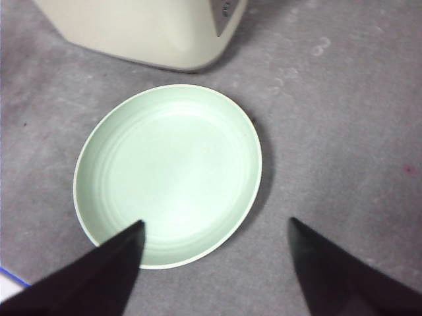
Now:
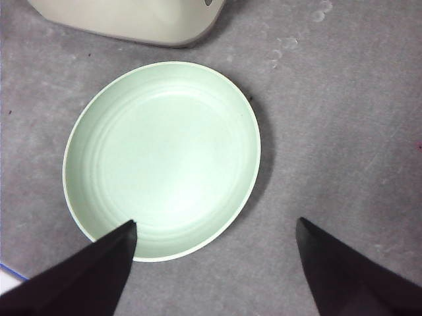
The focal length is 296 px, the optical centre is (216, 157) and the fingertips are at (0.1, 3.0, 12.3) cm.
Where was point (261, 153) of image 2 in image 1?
[261, 170]
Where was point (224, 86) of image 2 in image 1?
[229, 108]
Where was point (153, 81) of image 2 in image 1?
[163, 102]
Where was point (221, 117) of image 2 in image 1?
[225, 136]
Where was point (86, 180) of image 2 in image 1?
[95, 191]
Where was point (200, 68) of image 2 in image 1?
[208, 91]
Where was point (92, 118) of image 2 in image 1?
[104, 133]
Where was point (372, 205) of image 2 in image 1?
[365, 221]
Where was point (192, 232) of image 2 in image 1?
[194, 243]
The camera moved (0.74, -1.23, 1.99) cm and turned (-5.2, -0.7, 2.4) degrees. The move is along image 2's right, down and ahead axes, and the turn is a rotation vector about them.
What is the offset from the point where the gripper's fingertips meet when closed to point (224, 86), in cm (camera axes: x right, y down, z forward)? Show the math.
In image 1: (229, 108)
Lens distortion: small
Without the rotation = (229, 108) rotated by (5.2, 0.7, -2.4) degrees = (230, 79)
Disparity in y = 79 - 86 = -7 px, too small to triangulate
Depth by eye ≈ 29.6 cm
Right of the camera = (x - centre x) × depth / focal length = (224 - 216) × 29.6 / 296 = 0.8 cm
Down from the camera = (y - centre y) × depth / focal length = (86 - 157) × 29.6 / 296 = -7.1 cm
From the fingertips = (right, down, depth) - fingertips = (0.8, -7.1, 29.6) - (0.1, 3.0, 12.3) = (0.7, -10.1, 17.3) cm
Would the fingertips close on that exact spot? no
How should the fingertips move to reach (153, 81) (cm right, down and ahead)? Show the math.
In image 1: (163, 102)
Lens distortion: small
Without the rotation = (163, 102) rotated by (5.2, 0.7, -2.4) degrees = (163, 76)
Disparity in x = 163 - 153 = 10 px
Pixels from centre = 163 - 216 = -53 px
Depth = (focal length × move right - pixels from centre × move ahead) / disparity = (296 × 0.74 - (-53) × 1.99) / 10 = (219.04 - (-105.47)) / 10 = 324.51 / 10 = 32.5 cm
Right of the camera = (x - centre x) × depth / focal length = (153 - 216) × 32.5 / 296 = -6.9 cm
Down from the camera = (y - centre y) × depth / focal length = (81 - 157) × 32.5 / 296 = -8.3 cm
From the fingertips = (right, down, depth) - fingertips = (-6.9, -8.3, 32.5) - (0.1, 3.0, 12.3) = (-7.0, -11.3, 20.2) cm
Would the fingertips close on that exact spot? no
